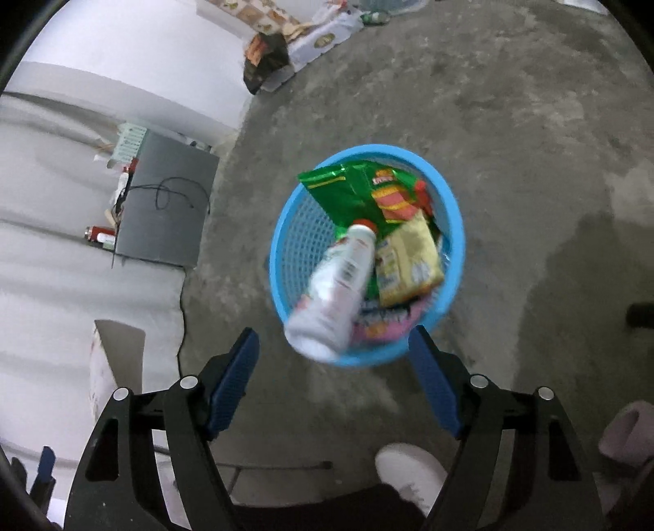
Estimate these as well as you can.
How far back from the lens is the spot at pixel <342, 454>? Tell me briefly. Approximately 46.9 centimetres.
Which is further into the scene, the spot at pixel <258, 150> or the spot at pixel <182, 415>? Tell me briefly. The spot at pixel <258, 150> is deeper.
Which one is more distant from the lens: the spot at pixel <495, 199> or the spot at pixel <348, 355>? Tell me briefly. Looks like the spot at pixel <495, 199>.
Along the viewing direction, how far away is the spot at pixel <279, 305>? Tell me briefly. Around 33.1 centimetres.
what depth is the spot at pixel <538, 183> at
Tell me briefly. Around 31.5 centimetres.
